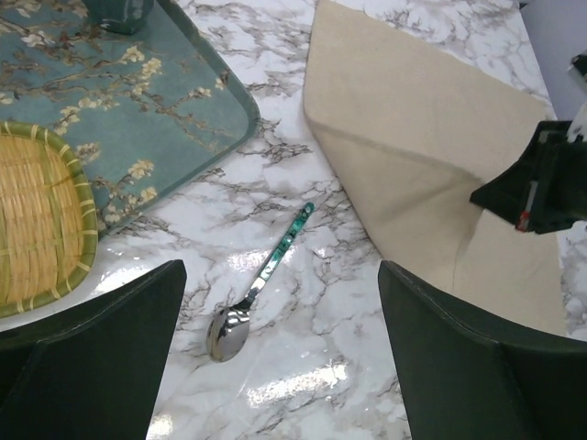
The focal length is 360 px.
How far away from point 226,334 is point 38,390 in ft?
0.979

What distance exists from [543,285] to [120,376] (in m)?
0.658

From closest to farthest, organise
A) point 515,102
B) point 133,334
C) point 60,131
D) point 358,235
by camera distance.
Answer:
1. point 133,334
2. point 60,131
3. point 358,235
4. point 515,102

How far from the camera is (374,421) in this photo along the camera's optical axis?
1.378 feet

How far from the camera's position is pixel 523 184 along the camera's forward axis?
13.39 inches

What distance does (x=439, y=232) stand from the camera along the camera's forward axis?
46.5 centimetres

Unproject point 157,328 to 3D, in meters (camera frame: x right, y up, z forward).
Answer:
(-0.047, -0.035, 0.121)

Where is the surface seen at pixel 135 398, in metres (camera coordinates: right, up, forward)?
(-0.047, -0.051, 0.105)

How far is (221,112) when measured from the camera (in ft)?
1.424

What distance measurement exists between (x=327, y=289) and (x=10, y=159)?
34.8cm

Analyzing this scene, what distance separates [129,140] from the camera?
1.263 ft

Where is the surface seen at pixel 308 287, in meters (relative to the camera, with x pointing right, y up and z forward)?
(0.015, -0.075, 0.428)

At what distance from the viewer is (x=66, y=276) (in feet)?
1.019

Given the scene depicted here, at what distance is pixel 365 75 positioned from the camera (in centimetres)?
54.0

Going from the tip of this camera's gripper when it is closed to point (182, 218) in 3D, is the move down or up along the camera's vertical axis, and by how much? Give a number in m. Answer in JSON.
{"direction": "up", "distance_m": 0.025}

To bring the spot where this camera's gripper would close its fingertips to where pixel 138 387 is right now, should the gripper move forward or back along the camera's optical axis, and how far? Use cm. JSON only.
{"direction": "back", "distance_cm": 4.2}

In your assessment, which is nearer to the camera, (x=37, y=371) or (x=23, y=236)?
(x=37, y=371)

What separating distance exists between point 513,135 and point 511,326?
676mm

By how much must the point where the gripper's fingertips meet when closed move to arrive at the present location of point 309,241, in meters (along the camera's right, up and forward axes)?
(0.023, -0.002, 0.293)

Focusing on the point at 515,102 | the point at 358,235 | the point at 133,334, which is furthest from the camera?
the point at 515,102

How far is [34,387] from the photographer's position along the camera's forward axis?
65 mm

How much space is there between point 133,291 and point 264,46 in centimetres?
46.1

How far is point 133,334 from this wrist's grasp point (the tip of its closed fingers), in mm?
63

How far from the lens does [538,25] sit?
0.764m

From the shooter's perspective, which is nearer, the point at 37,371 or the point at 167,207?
the point at 37,371

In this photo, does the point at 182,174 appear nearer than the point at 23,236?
No

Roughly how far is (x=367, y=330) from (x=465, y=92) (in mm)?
450
